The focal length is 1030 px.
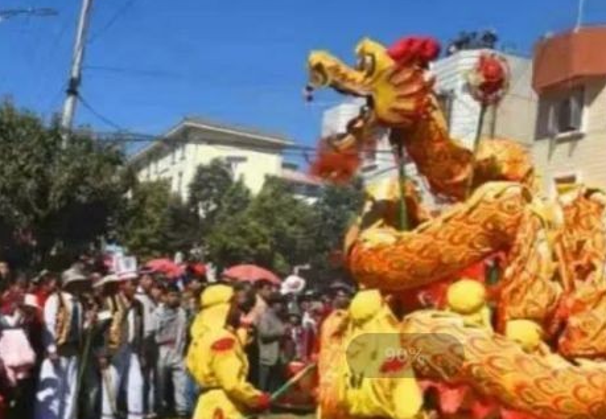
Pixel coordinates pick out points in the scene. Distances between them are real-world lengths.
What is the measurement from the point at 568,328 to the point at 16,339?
5.63 metres

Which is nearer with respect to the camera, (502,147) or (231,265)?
(502,147)

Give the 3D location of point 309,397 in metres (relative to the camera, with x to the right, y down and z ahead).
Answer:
(0.08, 2.37, 12.94)

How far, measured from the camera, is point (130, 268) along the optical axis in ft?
43.7

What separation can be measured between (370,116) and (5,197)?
14.5 m

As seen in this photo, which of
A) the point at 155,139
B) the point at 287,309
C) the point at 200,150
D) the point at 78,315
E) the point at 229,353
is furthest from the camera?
the point at 200,150

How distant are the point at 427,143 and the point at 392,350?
147 cm

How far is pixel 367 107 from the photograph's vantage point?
6368mm

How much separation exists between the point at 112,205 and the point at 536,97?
12464mm

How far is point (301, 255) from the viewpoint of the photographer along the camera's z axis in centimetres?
3487

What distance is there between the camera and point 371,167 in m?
7.21

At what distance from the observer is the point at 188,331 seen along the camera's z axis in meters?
12.2

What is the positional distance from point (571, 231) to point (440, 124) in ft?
3.45

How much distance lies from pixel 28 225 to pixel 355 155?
1468cm

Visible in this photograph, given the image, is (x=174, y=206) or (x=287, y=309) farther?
(x=174, y=206)

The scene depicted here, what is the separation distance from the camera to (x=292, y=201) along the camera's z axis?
3543cm

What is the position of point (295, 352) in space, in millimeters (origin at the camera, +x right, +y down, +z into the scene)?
(-116, 2082, 14994)

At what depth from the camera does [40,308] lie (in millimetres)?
10319

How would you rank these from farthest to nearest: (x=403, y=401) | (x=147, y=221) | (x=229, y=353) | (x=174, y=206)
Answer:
(x=174, y=206), (x=147, y=221), (x=229, y=353), (x=403, y=401)

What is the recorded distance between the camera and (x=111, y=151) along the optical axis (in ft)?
70.0

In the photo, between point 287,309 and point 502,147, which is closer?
point 502,147

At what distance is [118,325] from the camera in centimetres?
1106

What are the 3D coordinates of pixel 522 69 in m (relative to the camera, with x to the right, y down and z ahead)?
(6.50, -4.13, 30.72)
